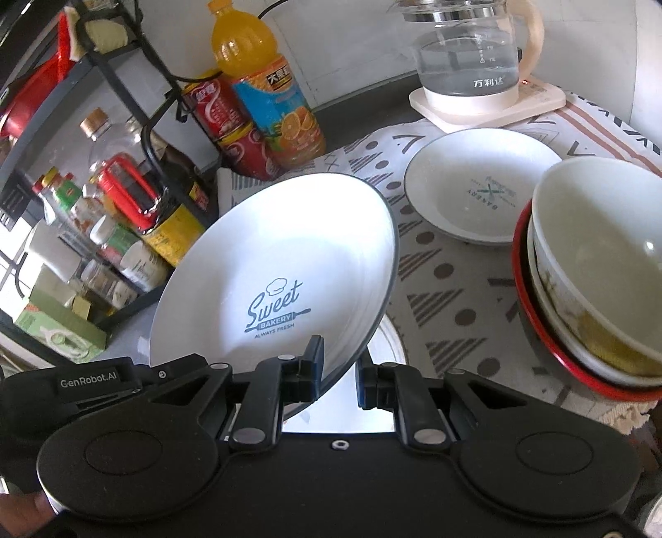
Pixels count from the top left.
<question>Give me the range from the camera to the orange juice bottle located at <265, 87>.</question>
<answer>I'd say 13.6 in.</answer>
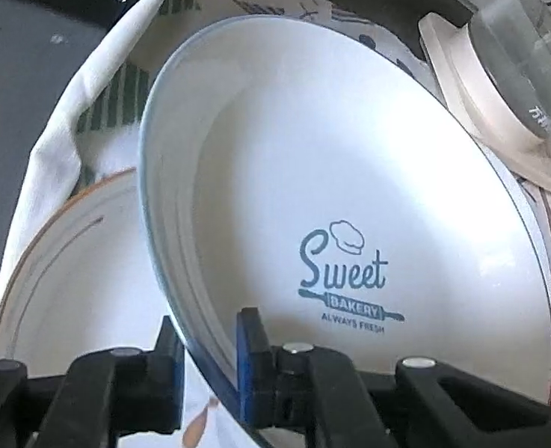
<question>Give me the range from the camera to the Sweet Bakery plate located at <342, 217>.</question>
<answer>I'd say 9.2 in.</answer>
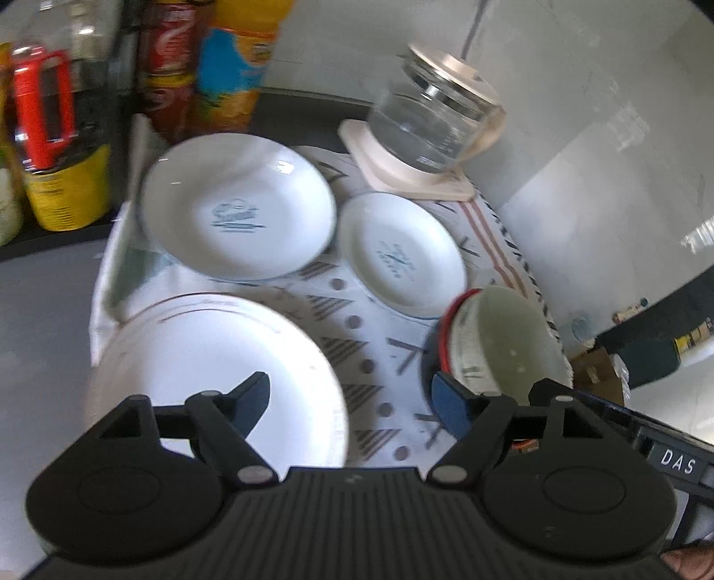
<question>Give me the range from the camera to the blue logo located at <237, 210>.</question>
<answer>I'd say 13.7 in.</answer>
